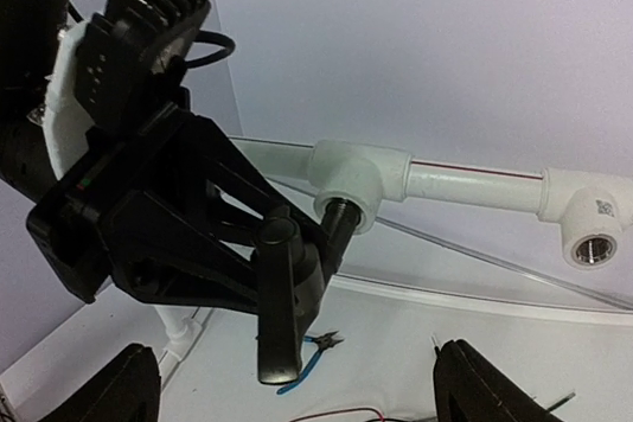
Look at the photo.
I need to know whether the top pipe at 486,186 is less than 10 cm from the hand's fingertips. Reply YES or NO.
NO
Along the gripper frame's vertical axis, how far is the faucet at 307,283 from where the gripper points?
down by 2.7 cm
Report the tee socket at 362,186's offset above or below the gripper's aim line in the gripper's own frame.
down by 2.9 cm
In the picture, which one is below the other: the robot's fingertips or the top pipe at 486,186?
the robot's fingertips
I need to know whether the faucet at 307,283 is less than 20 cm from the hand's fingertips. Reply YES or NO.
YES
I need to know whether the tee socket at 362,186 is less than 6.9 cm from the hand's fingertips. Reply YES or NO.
NO
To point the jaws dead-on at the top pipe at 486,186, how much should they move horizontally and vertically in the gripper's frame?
right by 11.4 cm / down by 2.7 cm
